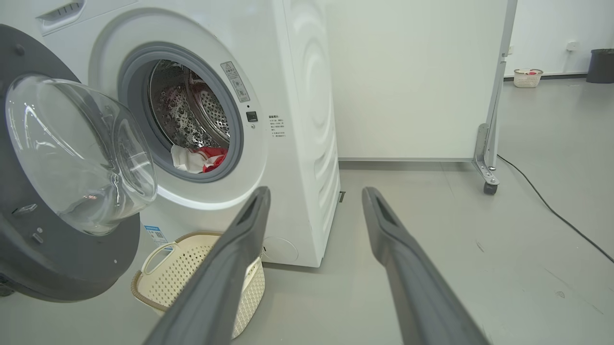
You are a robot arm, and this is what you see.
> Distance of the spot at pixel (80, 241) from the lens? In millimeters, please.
The spot at pixel (80, 241) is at a depth of 353 mm.
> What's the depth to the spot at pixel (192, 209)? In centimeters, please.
Seen from the camera, the spot at pixel (192, 209) lies at a depth of 67.7 cm.
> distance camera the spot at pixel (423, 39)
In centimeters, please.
In this image, the depth of the spot at pixel (423, 39) is roughly 83.4 cm.
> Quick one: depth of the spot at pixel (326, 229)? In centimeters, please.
The depth of the spot at pixel (326, 229) is 76.4 cm.
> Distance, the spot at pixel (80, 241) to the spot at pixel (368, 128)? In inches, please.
Straight-line distance, the spot at pixel (80, 241) to the spot at pixel (368, 128): 39.6 in.
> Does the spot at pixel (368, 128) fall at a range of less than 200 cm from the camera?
yes
